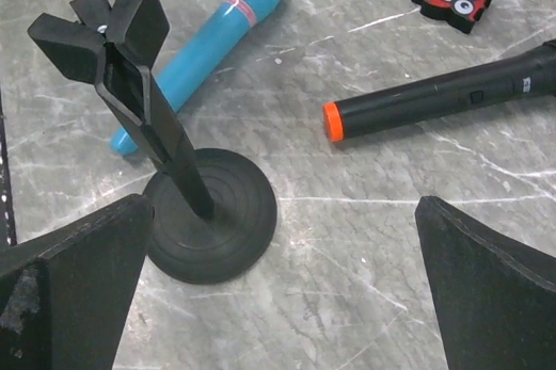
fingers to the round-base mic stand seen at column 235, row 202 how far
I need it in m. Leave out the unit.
0.229
